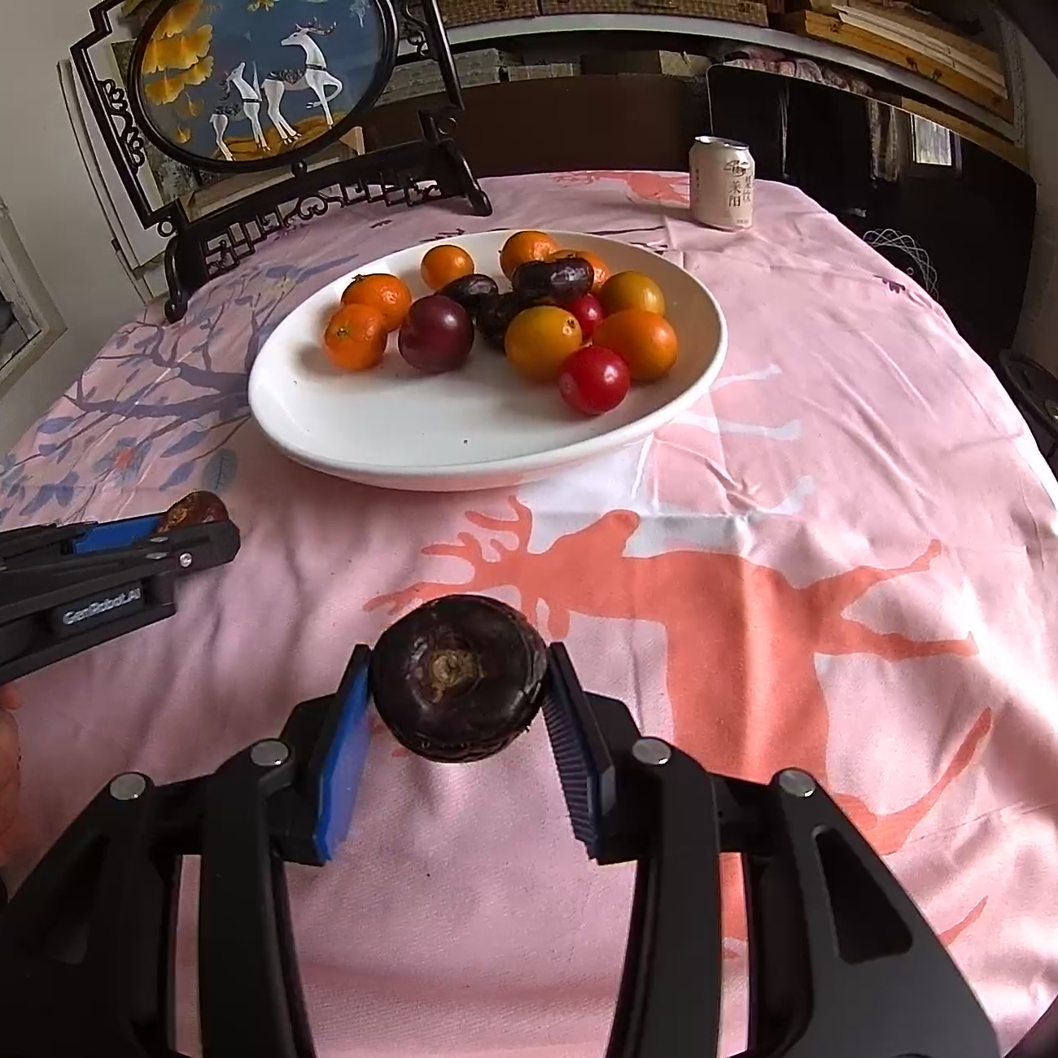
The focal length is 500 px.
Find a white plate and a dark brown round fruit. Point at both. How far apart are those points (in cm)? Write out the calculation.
White plate: at (395, 427), depth ≈ 23.7 cm
Dark brown round fruit: at (458, 670), depth ≈ 10.5 cm
Offset in the image plane ≈ 8.6 cm
Depth offset = 23.7 - 10.5 = 13.2 cm
Distance = sqrt(offset in the image plane^2 + depth offset^2) = sqrt(8.6^2 + 13.2^2) = 15.8 cm
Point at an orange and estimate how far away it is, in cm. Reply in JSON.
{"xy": [639, 336], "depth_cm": 20.4}
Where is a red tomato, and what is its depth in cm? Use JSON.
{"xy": [593, 376], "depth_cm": 19.9}
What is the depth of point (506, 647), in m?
0.11
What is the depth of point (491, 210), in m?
0.46
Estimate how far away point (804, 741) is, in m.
0.12
